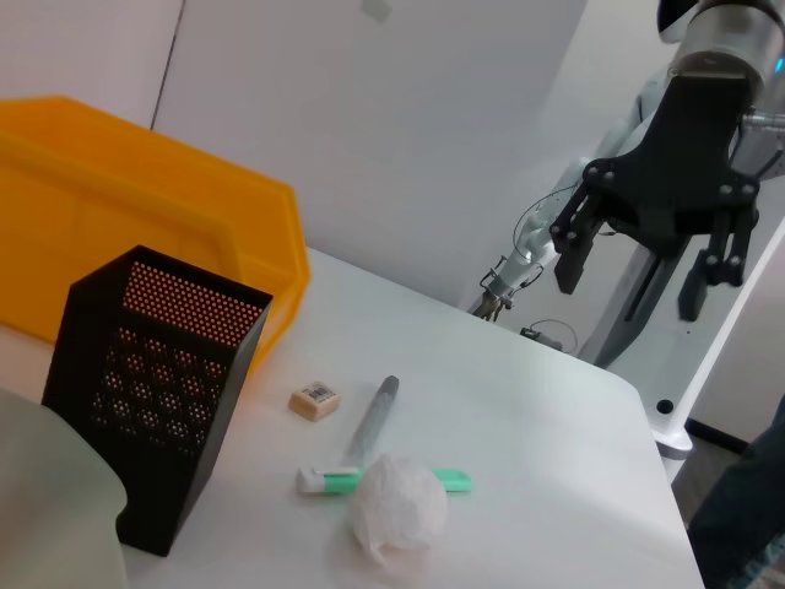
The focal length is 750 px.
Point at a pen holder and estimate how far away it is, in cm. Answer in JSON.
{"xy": [160, 334], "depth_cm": 30.6}
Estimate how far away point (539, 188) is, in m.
2.550
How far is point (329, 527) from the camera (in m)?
0.401
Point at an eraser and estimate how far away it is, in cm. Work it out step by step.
Location: (317, 399)
Edge pixels: (295, 412), (333, 391)
Size in the image = sqrt((333 - 295)^2 + (412 - 391)^2) = 43 px
True size ≈ 3.1 cm
Distance = focal length * true size / size in the image = 750 * 3.1 / 43 = 54.1 cm
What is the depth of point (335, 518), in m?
0.410
